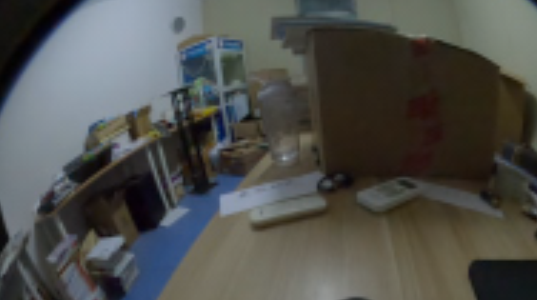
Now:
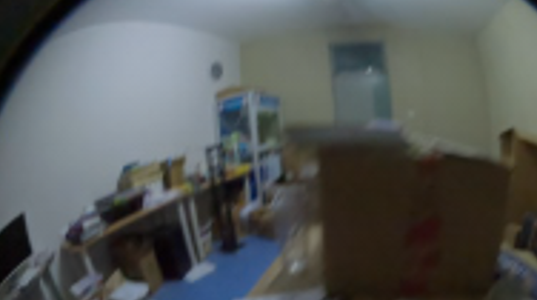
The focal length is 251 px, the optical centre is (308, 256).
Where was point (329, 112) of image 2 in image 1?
hidden
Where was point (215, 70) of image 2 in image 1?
[177, 23]
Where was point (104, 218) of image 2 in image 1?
[74, 179]
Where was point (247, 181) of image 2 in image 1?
[214, 122]
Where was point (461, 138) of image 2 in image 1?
hidden
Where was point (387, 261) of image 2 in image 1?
[390, 132]
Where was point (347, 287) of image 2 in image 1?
[349, 163]
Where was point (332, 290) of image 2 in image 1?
[332, 170]
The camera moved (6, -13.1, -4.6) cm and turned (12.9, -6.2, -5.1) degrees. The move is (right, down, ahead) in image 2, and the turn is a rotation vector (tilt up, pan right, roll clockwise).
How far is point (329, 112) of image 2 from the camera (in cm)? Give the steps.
In image 1: hidden, so can't triangulate
Estimated depth ≈ 324.6 cm
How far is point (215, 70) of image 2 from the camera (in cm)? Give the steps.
In image 1: (177, 23)
Lens distortion: too large to triangulate
Estimated depth ≈ 268.7 cm
